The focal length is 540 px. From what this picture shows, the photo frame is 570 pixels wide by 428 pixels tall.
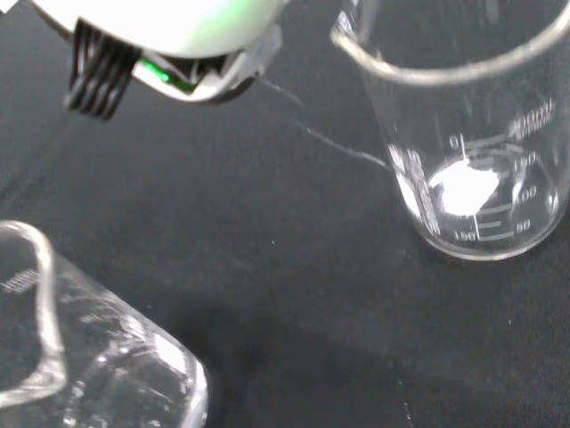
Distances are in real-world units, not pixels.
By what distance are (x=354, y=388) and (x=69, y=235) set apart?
0.20 metres

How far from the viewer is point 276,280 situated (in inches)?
10.10

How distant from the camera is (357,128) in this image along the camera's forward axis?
296 mm

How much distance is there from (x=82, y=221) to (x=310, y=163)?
0.15 metres

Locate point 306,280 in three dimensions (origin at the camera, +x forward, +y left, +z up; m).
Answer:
(0.251, -0.009, -0.030)

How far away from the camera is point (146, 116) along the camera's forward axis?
375 millimetres

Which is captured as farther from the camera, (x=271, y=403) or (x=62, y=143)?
(x=62, y=143)

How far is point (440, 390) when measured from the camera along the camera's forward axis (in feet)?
0.67

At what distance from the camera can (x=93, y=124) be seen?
0.39 metres

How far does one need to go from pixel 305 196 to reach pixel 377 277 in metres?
0.06

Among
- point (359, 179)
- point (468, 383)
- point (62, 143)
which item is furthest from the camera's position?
point (62, 143)

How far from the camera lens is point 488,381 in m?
0.20

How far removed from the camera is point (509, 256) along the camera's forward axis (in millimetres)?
222

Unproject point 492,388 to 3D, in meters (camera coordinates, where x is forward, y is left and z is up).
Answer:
(0.197, -0.074, -0.062)

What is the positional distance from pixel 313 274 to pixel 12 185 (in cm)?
24.7

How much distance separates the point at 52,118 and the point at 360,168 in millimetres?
262

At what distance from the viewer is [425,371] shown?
208 millimetres

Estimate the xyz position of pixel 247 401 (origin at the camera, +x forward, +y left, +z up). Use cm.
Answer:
(22.7, 1.7, -7.8)

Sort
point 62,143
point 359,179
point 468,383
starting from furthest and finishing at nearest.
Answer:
point 62,143 → point 359,179 → point 468,383

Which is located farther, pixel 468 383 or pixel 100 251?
pixel 100 251

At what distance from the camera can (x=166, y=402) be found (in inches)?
8.76

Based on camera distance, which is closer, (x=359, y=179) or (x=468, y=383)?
(x=468, y=383)

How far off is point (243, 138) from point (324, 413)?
17.2 cm
